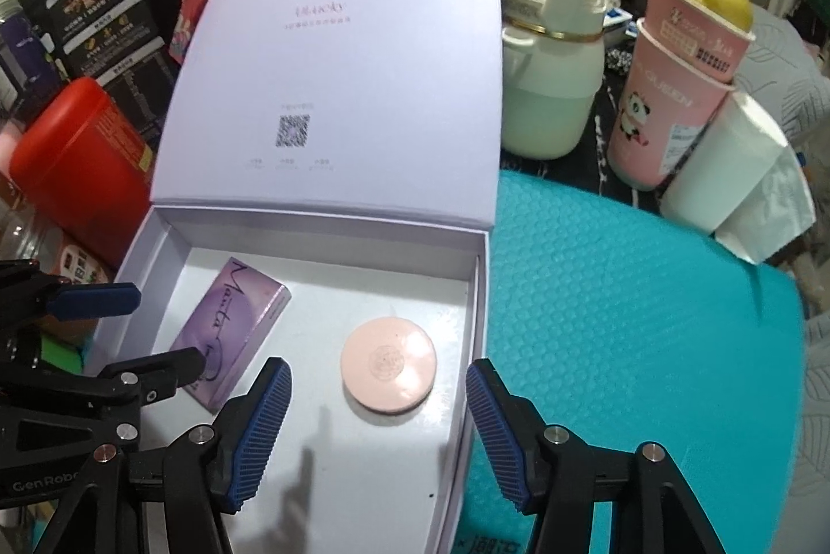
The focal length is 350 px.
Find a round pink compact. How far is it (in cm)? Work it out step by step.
Pixel: (387, 355)
Opposite edges: (341, 365), (436, 365)
Size in the image = 436 - 341 = 95 px
True size ≈ 4.9 cm
Distance from the camera = focal length · true size / size in the image = 350 · 4.9 / 95 = 18.1 cm
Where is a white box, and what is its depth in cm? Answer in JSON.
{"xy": [374, 218], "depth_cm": 17.8}
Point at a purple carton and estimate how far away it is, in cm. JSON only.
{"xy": [228, 324], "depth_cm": 20.3}
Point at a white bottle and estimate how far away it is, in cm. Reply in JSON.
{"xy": [553, 1], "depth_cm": 13.9}
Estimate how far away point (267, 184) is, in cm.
18.7
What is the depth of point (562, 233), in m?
0.214
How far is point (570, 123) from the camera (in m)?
0.218
